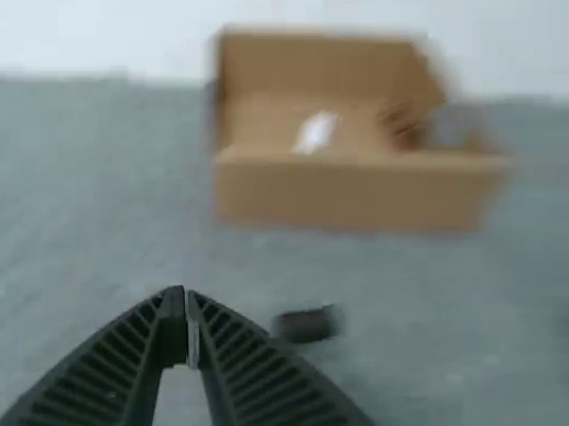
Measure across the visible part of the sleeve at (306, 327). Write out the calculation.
Physical size ≈ 1.8 cm
Endpoints: (303, 309), (309, 342)
Size in pixels = √((309 - 303)² + (342 - 309)²) = 34 px
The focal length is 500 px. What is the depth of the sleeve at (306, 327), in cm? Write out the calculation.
Distance = focal length × physical size / size in pixels = 500 × 1.8 / 34 = 26.5 cm
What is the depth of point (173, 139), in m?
0.42
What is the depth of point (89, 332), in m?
0.28
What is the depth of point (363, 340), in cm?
28.9
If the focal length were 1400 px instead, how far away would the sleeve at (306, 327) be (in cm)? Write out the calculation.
Distance = focal length × physical size / size in pixels = 1400 × 1.8 / 34 = 74.1 cm
